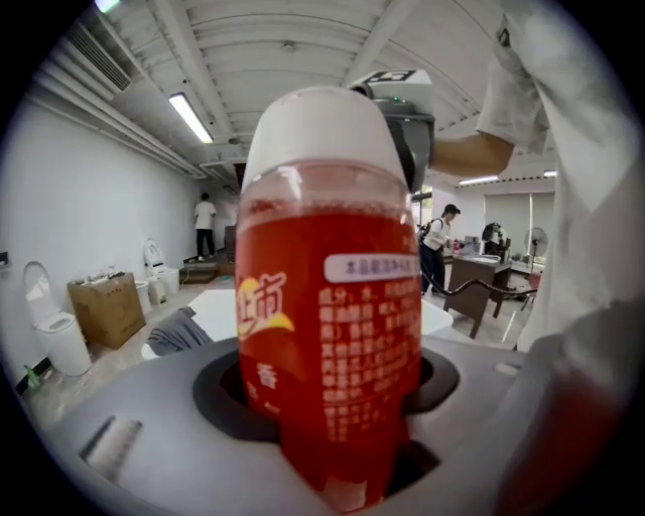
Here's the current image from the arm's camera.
> Between the spot at pixel (183, 269) and the spot at pixel (443, 176), which is at greater depth? Answer in JSON.
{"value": "spot at pixel (443, 176)"}
> Is the spot at pixel (196, 250) less than 20 ft from the camera? Answer in JSON.
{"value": true}
> Estimate depth: the spot at pixel (216, 227). I need it in feet. Answer in JSON.
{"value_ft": 14.8}
> please estimate depth for the spot at pixel (228, 240)
I need it in feet. Answer in JSON.
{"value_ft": 9.9}
> What's the distance from my viewpoint to the spot at pixel (243, 149) (feet)? Answer in JSON.
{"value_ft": 8.9}
> I want to know how far the spot at pixel (206, 151) is from the camera. I need it in feet. Answer in JSON.
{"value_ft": 7.6}
